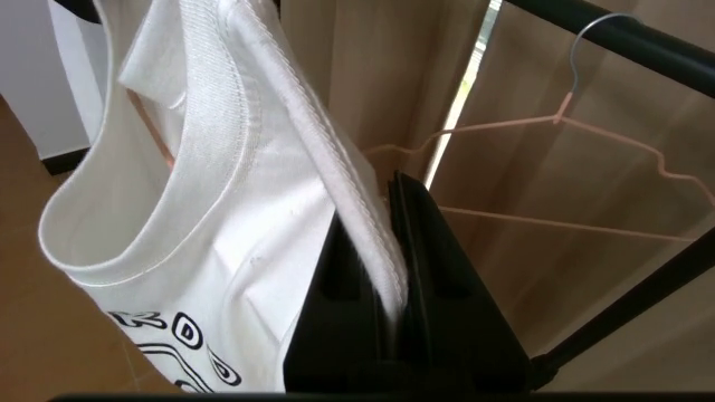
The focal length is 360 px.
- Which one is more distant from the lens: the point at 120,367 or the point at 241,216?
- The point at 120,367 sits farther back.
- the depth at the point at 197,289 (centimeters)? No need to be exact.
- The point at 197,289 sits about 21 centimetres away.
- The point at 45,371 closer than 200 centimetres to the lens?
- Yes
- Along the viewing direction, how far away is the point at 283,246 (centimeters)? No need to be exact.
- Estimated at 17 centimetres.
